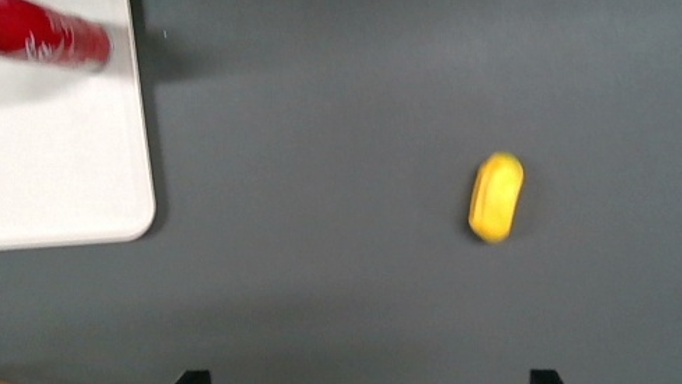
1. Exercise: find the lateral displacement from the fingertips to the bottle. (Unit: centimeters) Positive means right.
-28.8
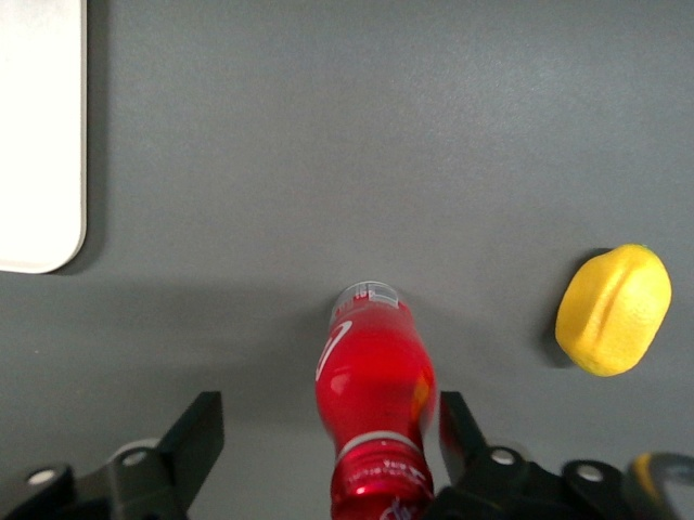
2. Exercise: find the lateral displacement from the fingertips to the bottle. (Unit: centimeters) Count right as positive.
1.7
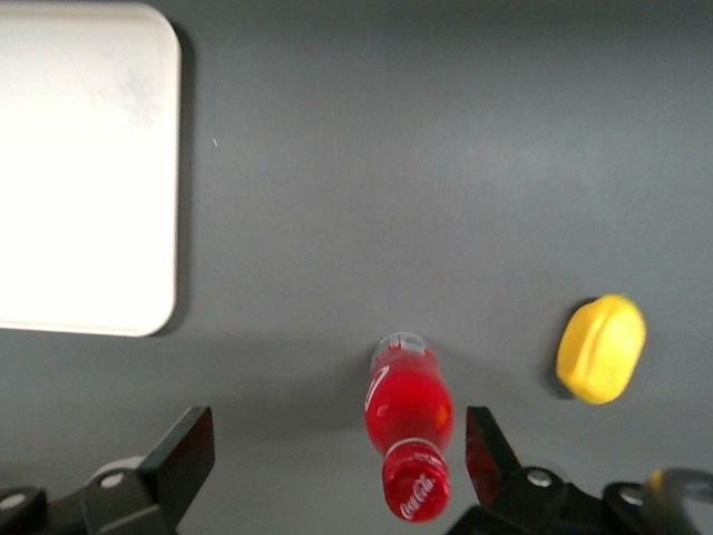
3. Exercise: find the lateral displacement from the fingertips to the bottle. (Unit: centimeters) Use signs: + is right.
3.4
